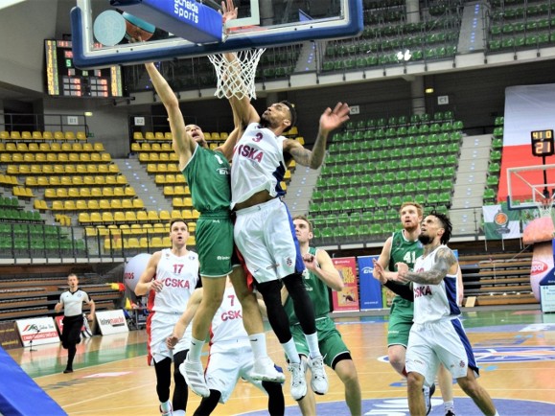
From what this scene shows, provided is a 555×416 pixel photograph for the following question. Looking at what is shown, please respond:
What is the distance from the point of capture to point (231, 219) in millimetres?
6144

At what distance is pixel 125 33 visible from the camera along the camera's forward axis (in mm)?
6856

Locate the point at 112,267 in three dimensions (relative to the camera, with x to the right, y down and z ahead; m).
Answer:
(-5.32, 1.93, 26.81)

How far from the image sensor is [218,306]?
6182mm

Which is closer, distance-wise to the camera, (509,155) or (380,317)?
(380,317)

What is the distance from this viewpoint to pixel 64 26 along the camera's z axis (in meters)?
30.3

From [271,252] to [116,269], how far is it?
21.5 m

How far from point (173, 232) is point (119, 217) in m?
20.0

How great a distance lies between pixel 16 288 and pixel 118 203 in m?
6.76

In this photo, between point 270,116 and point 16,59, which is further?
point 16,59

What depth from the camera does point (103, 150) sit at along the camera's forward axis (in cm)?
3168

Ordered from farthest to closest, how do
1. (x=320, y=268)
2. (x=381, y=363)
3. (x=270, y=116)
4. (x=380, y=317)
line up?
1. (x=380, y=317)
2. (x=381, y=363)
3. (x=320, y=268)
4. (x=270, y=116)

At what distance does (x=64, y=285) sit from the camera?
978 inches

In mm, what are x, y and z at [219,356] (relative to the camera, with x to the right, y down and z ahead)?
(-552, 1397, 7842)

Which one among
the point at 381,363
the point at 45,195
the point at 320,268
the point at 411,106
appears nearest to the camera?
the point at 320,268

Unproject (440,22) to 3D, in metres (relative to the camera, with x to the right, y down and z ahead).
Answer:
(6.21, -7.07, 31.72)

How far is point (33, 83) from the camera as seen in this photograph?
30490 mm

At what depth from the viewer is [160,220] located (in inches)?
1131

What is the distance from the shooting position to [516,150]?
29.2 metres

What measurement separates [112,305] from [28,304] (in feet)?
10.5

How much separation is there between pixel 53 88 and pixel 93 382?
720 inches

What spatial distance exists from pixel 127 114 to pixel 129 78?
345 cm

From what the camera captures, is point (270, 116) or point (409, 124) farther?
point (409, 124)
